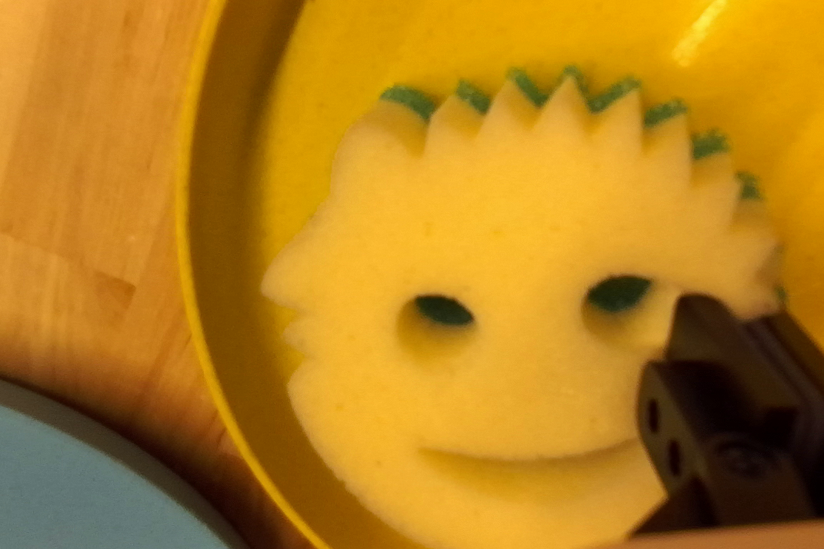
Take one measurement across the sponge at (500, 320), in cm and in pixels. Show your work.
Actual size ~ 10.0 cm
Opposite edges: (380, 518), (641, 91)
Apparent size = sqrt((641 - 380)**2 + (518 - 91)**2) = 500 px
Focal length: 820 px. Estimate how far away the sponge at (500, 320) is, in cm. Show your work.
Distance = focal length * actual size / apparent size = 820 * 10.0 / 500 = 16.4 cm
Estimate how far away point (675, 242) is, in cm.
14.5
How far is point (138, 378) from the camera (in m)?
0.213
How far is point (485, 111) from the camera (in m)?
0.157
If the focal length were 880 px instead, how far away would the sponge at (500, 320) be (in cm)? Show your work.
Distance = focal length * actual size / apparent size = 880 * 10.0 / 500 = 17.6 cm
